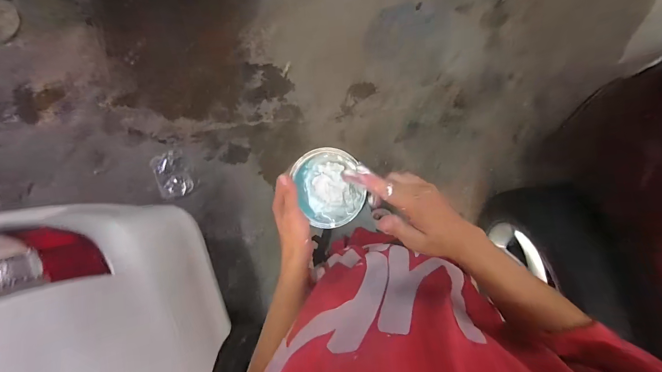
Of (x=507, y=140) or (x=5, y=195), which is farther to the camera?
(x=5, y=195)

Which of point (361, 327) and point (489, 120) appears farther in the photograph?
point (489, 120)

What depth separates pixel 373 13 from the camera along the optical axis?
130.4cm

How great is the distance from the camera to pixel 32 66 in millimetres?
1490

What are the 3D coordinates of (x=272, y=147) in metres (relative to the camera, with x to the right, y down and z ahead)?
(-0.288, -0.186, 1.447)

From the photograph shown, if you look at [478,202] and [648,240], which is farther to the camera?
[478,202]

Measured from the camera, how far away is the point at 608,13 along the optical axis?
1258mm

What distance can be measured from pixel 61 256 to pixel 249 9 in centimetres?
119.3

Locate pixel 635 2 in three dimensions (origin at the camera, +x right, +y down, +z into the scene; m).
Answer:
(1.221, -0.738, 1.188)

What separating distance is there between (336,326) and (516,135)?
1.44 meters

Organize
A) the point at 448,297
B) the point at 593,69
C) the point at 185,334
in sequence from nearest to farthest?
the point at 448,297 → the point at 185,334 → the point at 593,69

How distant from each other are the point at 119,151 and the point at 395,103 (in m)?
1.46

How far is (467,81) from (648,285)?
102.3 cm

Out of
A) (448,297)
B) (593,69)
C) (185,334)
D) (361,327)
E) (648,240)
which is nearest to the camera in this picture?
(361,327)

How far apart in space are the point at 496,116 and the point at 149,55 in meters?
1.75

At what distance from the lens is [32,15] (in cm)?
146.4

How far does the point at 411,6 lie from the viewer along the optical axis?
4.163ft

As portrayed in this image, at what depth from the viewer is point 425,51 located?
1.31 m

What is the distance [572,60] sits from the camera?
1.38 m

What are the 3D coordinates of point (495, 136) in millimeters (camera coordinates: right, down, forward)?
(783, -237, 1412)

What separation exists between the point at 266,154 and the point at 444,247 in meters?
1.21

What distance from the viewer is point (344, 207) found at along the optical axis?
0.47m

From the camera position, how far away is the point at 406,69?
4.318ft
